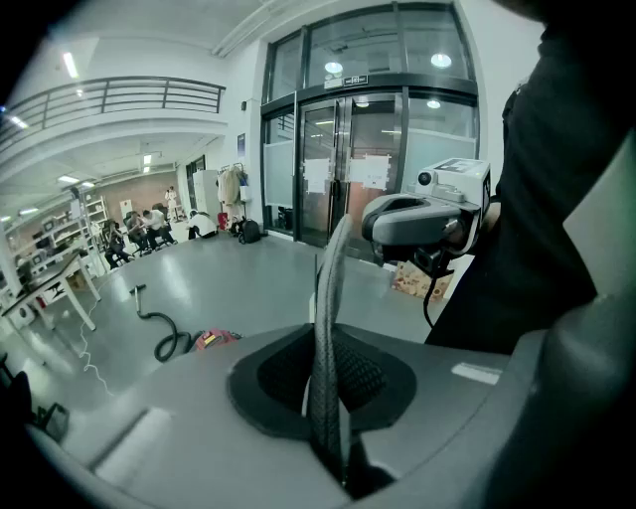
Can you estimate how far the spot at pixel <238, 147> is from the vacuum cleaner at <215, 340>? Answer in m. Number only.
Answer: 3.537
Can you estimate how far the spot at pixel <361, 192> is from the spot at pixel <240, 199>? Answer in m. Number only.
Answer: 2.168
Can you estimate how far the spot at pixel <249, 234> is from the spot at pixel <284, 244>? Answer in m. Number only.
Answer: 0.735
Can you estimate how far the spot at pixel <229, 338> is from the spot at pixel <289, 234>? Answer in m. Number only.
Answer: 2.574
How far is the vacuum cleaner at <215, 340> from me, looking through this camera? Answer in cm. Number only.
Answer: 61.3
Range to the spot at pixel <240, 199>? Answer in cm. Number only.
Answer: 259.4
